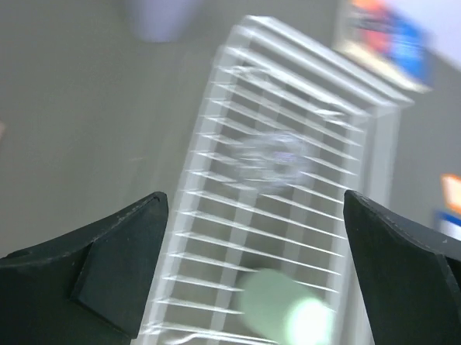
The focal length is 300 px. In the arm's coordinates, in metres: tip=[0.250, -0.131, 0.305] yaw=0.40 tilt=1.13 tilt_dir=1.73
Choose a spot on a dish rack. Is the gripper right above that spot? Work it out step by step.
Dish rack: at (276, 81)
Where the gripper would land: (160, 214)
Error right in the image ≈ 0.178 m
Error up in the image ≈ 0.226 m
Image right, in the arm's axes = (cos(yaw), sin(yaw)) = (cos(0.40), sin(0.40)) = (0.921, 0.389)
Image up, in the arm's axes = (-sin(yaw), cos(yaw)) = (-0.389, 0.921)
Move = error right × image right + error up × image up = 0.178 × (0.921, 0.389) + 0.226 × (-0.389, 0.921) = (0.076, 0.277) m
New position = tip + move = (0.250, -0.131) + (0.076, 0.277) = (0.326, 0.146) m
Length of the move = √(0.076² + 0.277²) = 0.287 m
Lined up (within 0.02 m)? 0.287 ≥ 0.02, so no
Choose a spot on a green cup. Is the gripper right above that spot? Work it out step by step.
Green cup: at (283, 312)
Where the gripper would land: (160, 214)
Error right in the image ≈ 0.106 m
Error up in the image ≈ -0.101 m
Image right, in the arm's axes = (cos(yaw), sin(yaw)) = (cos(0.40), sin(0.40)) = (0.921, 0.389)
Image up, in the arm's axes = (-sin(yaw), cos(yaw)) = (-0.389, 0.921)
Move = error right × image right + error up × image up = 0.106 × (0.921, 0.389) + (-0.101) × (-0.389, 0.921) = (0.137, -0.052) m
New position = tip + move = (0.250, -0.131) + (0.137, -0.052) = (0.387, -0.183) m
Length of the move = √(0.137² + (-0.052)²) = 0.147 m
Lined up (within 0.02 m)? 0.147 ≥ 0.02, so no
